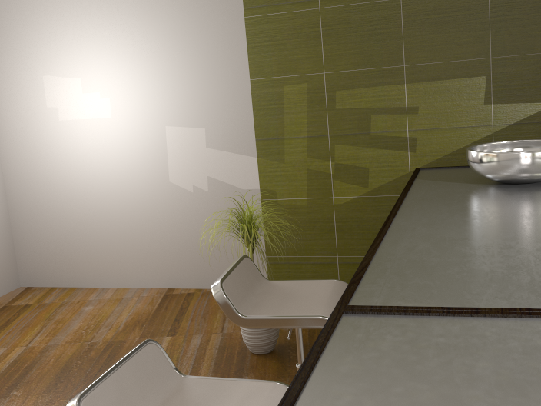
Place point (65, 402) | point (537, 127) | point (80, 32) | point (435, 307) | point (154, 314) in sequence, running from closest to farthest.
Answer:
point (435, 307), point (65, 402), point (537, 127), point (154, 314), point (80, 32)

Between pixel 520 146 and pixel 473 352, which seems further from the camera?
pixel 520 146

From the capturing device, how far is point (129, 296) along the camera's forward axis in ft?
16.6

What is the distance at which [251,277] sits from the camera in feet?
8.20

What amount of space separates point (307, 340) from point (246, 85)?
1.80 meters

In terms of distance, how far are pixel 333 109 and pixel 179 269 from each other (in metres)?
1.67

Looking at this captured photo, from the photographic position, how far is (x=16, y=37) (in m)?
5.12

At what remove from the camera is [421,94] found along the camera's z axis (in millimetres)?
4358

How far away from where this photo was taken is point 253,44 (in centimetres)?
461

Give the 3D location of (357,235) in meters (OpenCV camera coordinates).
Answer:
(0.59, 0.22, 4.66)

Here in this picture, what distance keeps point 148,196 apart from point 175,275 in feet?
2.07

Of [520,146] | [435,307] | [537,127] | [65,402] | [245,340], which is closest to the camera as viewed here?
[435,307]

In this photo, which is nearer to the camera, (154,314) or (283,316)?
(283,316)

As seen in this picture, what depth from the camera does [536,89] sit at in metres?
4.16

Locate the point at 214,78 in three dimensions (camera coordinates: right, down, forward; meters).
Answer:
(-0.39, -0.87, 4.73)

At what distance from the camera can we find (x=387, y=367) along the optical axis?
85 centimetres

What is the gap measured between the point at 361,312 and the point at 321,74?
11.9 feet

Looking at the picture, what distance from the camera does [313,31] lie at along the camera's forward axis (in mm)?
4472

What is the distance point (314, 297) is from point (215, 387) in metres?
0.70

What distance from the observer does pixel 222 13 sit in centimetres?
462

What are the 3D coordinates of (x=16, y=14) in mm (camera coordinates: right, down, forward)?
(-1904, -1414, 5078)

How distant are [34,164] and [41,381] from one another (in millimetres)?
2144

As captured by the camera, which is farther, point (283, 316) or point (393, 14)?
point (393, 14)
